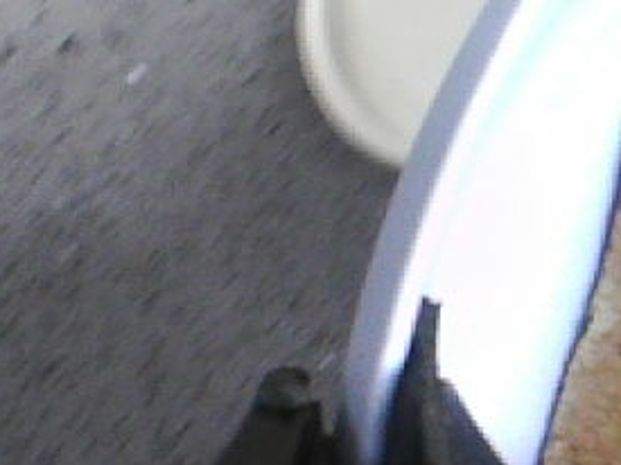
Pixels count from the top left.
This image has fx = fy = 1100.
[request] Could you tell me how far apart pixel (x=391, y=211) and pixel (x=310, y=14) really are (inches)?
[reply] 6.5 in
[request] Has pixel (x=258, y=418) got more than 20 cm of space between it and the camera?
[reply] no
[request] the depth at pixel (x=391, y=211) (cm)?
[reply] 11.8 cm
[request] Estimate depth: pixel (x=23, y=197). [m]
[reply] 0.242 m
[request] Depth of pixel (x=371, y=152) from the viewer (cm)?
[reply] 27.9 cm
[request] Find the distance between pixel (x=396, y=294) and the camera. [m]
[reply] 0.111 m
